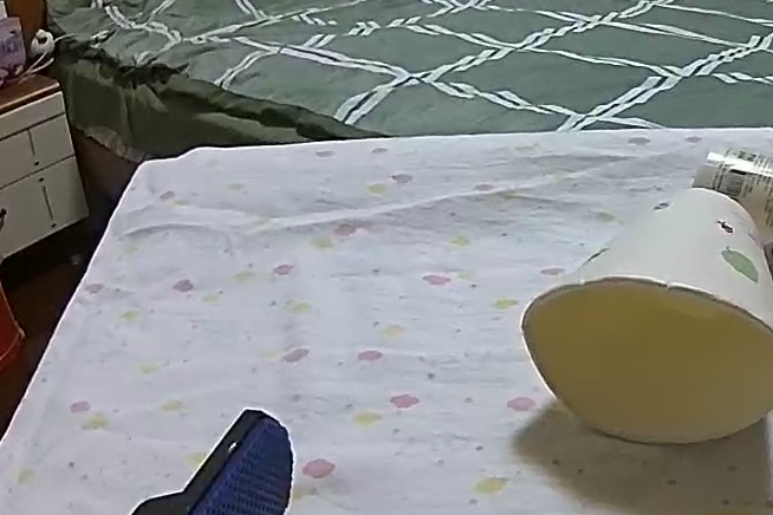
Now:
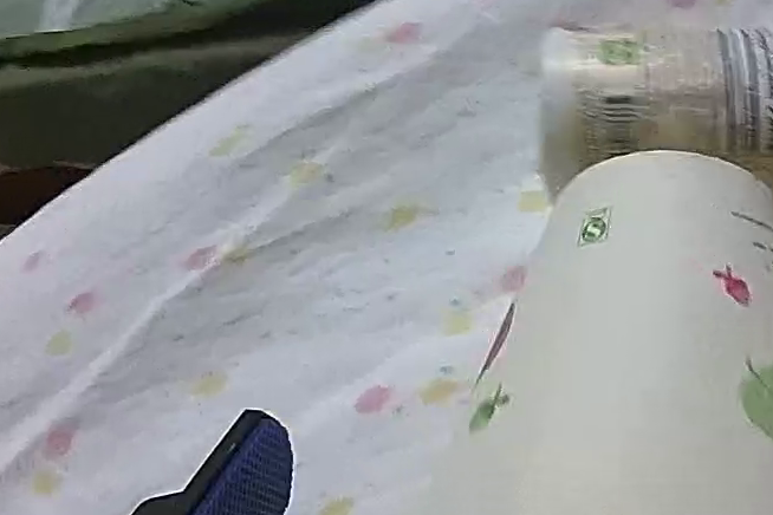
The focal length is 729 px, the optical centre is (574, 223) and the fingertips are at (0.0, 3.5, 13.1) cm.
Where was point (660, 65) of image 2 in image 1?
[763, 167]
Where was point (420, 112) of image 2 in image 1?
[634, 178]
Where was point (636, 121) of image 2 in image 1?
[743, 184]
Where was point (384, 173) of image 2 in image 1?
[605, 192]
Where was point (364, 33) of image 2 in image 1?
[614, 134]
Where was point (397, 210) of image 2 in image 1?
[604, 209]
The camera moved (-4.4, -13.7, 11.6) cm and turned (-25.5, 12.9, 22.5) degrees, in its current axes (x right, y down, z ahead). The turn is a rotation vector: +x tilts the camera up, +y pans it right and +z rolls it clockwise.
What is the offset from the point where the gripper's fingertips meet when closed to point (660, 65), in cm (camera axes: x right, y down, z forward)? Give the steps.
In image 1: (763, 167)
Lens distortion: small
Corrected for the turn = (763, 167) rotated by (25.5, -12.9, -22.5) degrees = (503, -229)
Disparity in y = -229 - 65 = -294 px
Pixels from centre = -229 - 223 = -452 px
Depth = (focal length * move down - pixels from centre * move ahead) / disparity = (729 * (-13.7) - (-452) * 11.6) / (-294) = (-9987.3 - (-5243.2)) / (-294) = -4744.1 / (-294) = 16.1 cm
Right of the camera = (x - centre x) * depth / focal length = (660 - 574) * 16.1 / 729 = 1.9 cm
Down from the camera = (y - centre y) * depth / focal length = (65 - 223) * 16.1 / 729 = -3.5 cm
From the fingertips = (right, down, depth) - fingertips = (1.9, -3.5, 16.1) - (0.0, 3.5, 13.1) = (1.9, -7.0, 3.0) cm
Between the fingers? no
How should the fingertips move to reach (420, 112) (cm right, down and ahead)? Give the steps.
In image 1: (634, 178)
Lens distortion: small
Corrected for the turn = (634, 178) rotated by (25.5, -12.9, -22.5) degrees = (371, -165)
Disparity in y = -165 - 112 = -277 px
Pixels from centre = -165 - 223 = -388 px
Depth = (focal length * move down - pixels from centre * move ahead) / disparity = (729 * (-13.7) - (-388) * 11.6) / (-277) = (-9987.3 - (-4500.8)) / (-277) = -5486.5 / (-277) = 19.8 cm
Right of the camera = (x - centre x) * depth / focal length = (420 - 574) * 19.8 / 729 = -4.2 cm
Down from the camera = (y - centre y) * depth / focal length = (112 - 223) * 19.8 / 729 = -3.0 cm
From the fingertips = (right, down, depth) - fingertips = (-4.2, -3.0, 19.8) - (0.0, 3.5, 13.1) = (-4.2, -6.5, 6.7) cm
Between the fingers? no
